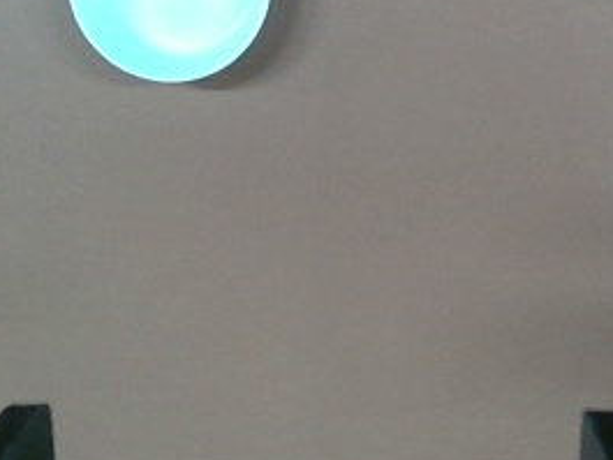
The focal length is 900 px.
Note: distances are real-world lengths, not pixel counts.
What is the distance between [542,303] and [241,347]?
0.199 metres

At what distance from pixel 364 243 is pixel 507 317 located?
0.346 feet

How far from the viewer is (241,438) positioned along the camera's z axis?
62.6cm

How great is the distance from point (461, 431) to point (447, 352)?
55mm

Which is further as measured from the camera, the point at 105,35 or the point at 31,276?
the point at 31,276

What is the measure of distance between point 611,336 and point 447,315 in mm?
108

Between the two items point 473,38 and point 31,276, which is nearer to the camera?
point 473,38

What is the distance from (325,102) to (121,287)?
0.181m

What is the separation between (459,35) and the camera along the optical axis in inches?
21.54

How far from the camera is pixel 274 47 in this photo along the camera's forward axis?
56.1cm

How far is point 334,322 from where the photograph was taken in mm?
600

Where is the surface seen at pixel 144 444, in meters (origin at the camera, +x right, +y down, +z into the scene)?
(-0.106, 0.141, 0.634)

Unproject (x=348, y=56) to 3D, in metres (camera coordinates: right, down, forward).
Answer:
(0.027, -0.110, 0.557)

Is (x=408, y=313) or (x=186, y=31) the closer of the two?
(x=186, y=31)

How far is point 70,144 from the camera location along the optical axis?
0.589 m

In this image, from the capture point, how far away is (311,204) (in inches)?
22.94

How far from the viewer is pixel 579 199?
0.565m

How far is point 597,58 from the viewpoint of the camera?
542 millimetres

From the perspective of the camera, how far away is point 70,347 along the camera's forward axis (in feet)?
2.041

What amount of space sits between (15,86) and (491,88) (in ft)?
0.999

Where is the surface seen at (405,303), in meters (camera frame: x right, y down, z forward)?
(0.066, 0.047, 0.592)
